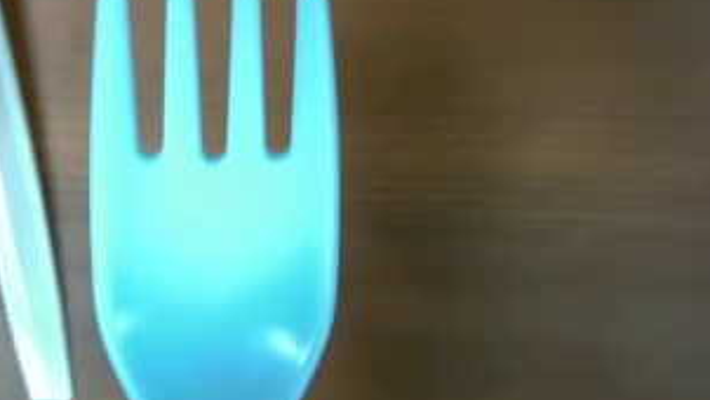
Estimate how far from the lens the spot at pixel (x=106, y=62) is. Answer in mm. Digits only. 131
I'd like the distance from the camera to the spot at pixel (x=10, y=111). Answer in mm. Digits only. 129
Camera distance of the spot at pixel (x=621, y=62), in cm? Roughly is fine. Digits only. 15
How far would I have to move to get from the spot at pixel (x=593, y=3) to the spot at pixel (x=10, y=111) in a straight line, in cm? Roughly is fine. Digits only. 10
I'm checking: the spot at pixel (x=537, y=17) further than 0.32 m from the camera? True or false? False.
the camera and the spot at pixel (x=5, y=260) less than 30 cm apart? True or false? True.
